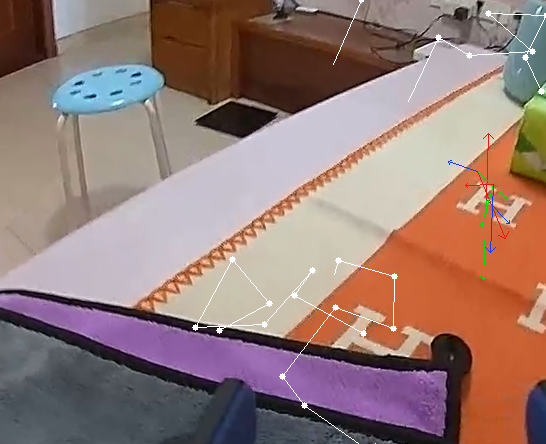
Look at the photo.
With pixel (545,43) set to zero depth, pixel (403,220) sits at -13.2 cm.
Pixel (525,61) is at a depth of 50.7 cm.
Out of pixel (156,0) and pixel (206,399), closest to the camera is pixel (206,399).
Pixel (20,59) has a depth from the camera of 295.7 cm.
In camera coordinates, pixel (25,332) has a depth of 25.4 cm.
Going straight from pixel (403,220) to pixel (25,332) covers 24.9 cm.
